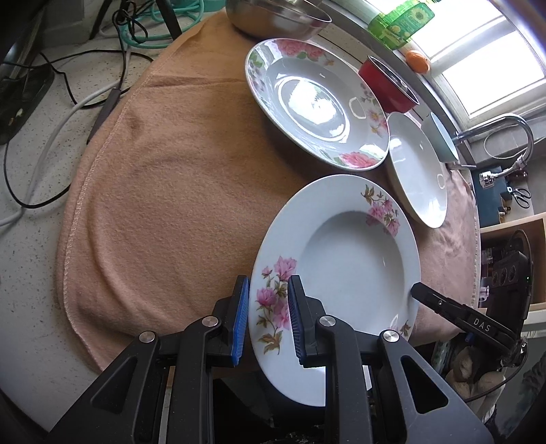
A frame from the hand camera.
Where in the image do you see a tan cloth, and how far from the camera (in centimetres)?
(177, 178), 13.8cm
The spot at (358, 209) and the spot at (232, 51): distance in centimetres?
The actual distance between the spot at (358, 209) and the spot at (232, 51) is close to 22.0cm.
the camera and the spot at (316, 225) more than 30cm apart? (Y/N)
N
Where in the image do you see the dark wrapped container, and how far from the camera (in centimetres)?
I can't spot any dark wrapped container.
